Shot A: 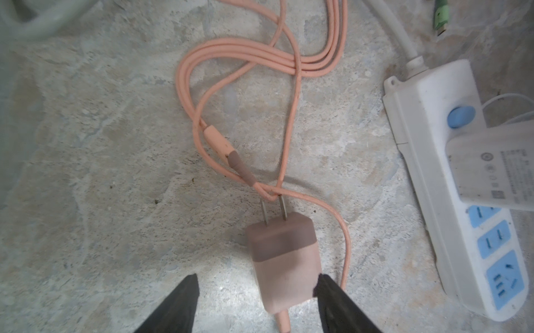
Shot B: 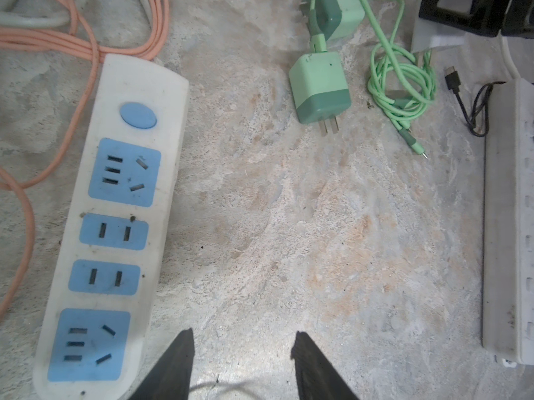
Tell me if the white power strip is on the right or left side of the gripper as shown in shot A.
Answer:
right
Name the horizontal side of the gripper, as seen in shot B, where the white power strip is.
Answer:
left
